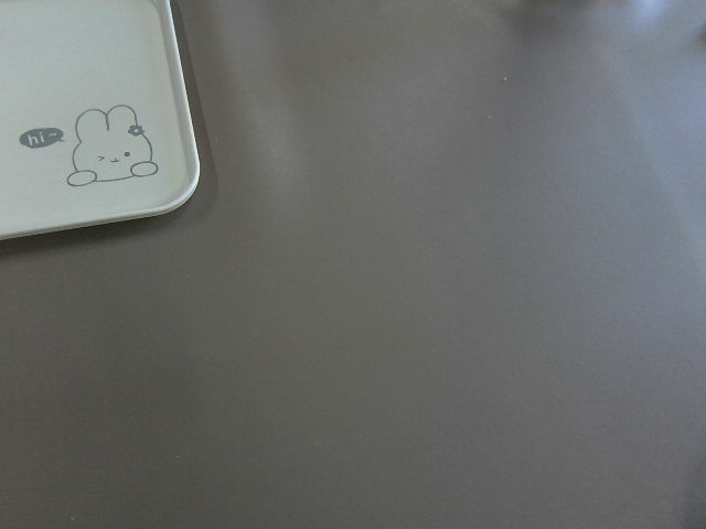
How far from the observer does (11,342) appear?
311 millimetres

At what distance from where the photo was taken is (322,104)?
0.41 metres

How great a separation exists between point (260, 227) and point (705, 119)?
1.333 ft

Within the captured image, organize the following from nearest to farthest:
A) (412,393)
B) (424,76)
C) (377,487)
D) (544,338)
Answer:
(377,487)
(412,393)
(544,338)
(424,76)

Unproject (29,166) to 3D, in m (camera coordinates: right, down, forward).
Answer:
(-0.222, -0.069, 0.351)

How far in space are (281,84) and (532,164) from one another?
8.27 inches

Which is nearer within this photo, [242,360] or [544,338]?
[242,360]

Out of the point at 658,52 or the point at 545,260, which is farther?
the point at 658,52

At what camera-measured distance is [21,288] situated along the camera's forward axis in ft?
1.06

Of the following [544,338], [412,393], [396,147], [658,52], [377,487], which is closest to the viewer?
[377,487]

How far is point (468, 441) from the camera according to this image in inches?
12.93

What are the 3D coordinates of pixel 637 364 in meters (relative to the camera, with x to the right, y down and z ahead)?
(0.201, 0.069, 0.364)

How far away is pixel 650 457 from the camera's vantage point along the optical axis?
1.119 ft

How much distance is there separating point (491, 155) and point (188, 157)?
0.764ft

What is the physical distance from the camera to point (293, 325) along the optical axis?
1.114 feet

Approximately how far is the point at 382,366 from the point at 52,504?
20.5 cm

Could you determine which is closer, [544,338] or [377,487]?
[377,487]

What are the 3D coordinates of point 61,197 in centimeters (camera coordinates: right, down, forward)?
(-19.7, -4.7, 34.6)

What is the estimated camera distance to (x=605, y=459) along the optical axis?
337 millimetres

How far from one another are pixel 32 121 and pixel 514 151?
14.26 inches

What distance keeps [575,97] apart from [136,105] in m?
0.36

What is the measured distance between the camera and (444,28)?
452 mm

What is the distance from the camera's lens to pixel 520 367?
351mm
